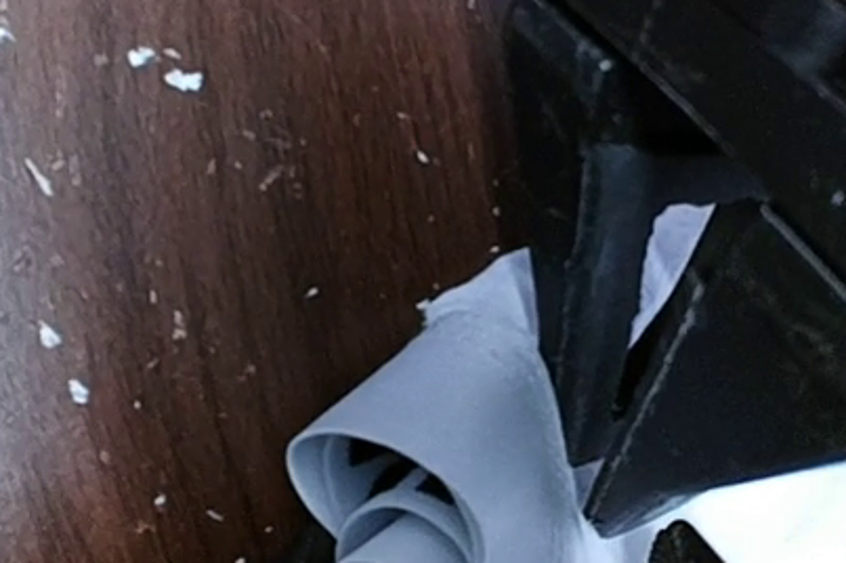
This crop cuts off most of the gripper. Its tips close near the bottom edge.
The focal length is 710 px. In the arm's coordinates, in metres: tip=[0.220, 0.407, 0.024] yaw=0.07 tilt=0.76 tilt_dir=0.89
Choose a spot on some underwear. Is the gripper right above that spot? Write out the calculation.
Underwear: pixel (433, 517)
Where the gripper would land: (494, 561)
Offset right in the image ≈ -0.011 m
Offset up in the image ≈ 0.010 m
Image right, in the arm's axes = (cos(yaw), sin(yaw)) = (cos(0.07), sin(0.07)) = (0.998, 0.070)
Image up, in the arm's axes = (-sin(yaw), cos(yaw)) = (-0.070, 0.998)
Move = offset right × image right + offset up × image up = -0.011 × (0.998, 0.070) + 0.010 × (-0.070, 0.998) = (-0.012, 0.009) m
Target = tip + move = (0.220, 0.407) + (-0.012, 0.009) = (0.208, 0.416) m
Length of the move = √((-0.012)² + 0.009²) = 0.015 m
Lined up (within 0.02 m)? 0.015 < 0.02, so yes
